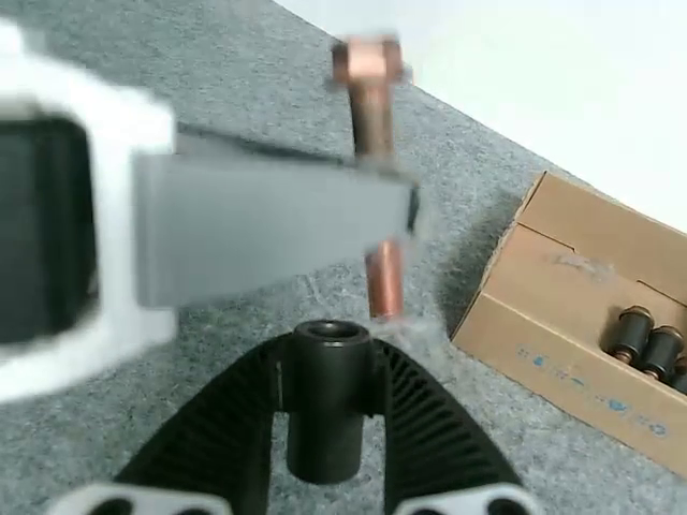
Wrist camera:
Question: At what distance from the camera does the black sleeve near [325, 401] appear in centimeters?
Answer: 11.6 centimeters

Question: How far from the camera would you say the bolt near [374, 118] is in centimeters?
Answer: 11.5 centimeters

Question: Would you say pixel [567, 447] sits under 35 centimeters away from the camera? True or false?
Answer: True

Question: please estimate depth for pixel [648, 366]
Use centimeters.
Answer: 29.9 centimeters

Question: Let me know the depth of pixel [553, 218]. Use centimeters.
Answer: 37.8 centimeters

